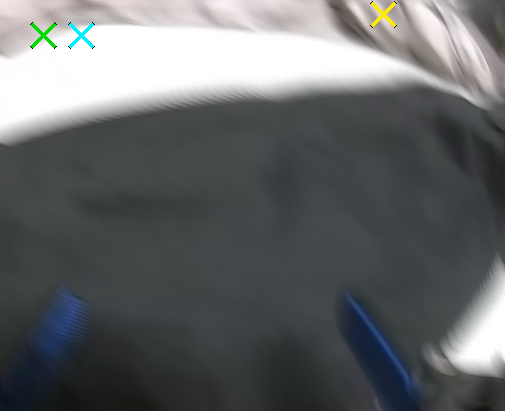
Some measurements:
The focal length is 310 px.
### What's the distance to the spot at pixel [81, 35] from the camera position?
Close to 46.6 centimeters.

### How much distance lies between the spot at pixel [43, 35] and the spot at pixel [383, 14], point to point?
77.0 centimeters

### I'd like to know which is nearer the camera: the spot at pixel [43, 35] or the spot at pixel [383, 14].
That's the spot at pixel [43, 35].

